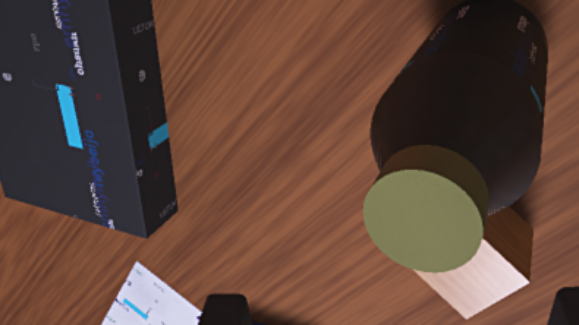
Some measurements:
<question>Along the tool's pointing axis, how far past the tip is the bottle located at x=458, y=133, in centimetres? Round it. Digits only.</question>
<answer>3</answer>
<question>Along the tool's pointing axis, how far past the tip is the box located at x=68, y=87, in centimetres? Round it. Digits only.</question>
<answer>18</answer>
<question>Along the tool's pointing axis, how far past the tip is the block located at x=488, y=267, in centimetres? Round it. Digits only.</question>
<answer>8</answer>
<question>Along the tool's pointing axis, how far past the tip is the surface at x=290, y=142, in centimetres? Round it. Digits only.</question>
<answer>17</answer>
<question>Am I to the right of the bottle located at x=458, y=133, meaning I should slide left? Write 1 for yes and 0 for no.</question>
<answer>0</answer>
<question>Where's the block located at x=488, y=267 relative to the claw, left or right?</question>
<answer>right</answer>
